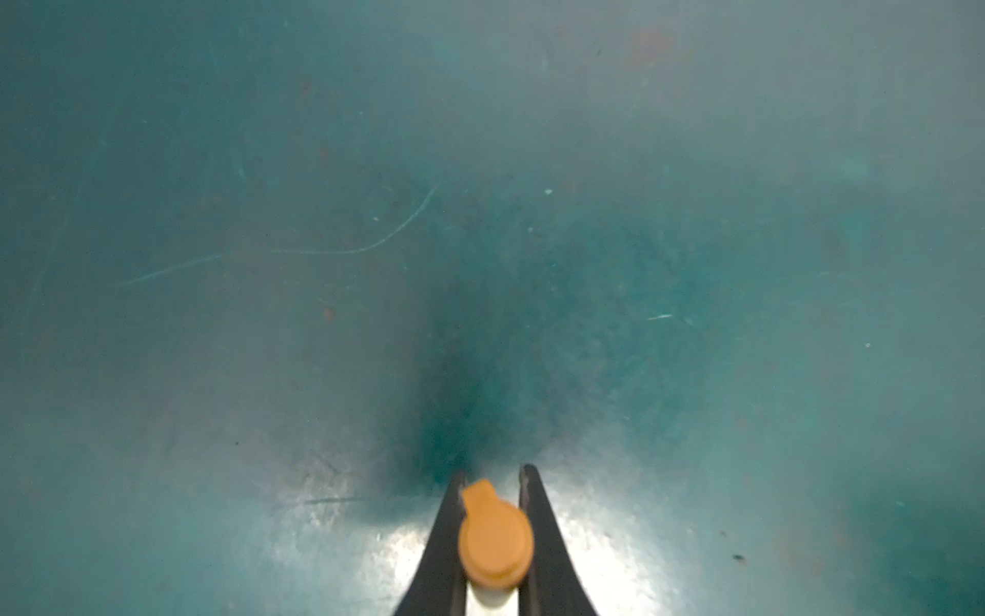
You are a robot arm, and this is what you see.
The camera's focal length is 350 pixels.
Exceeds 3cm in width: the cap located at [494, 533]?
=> No
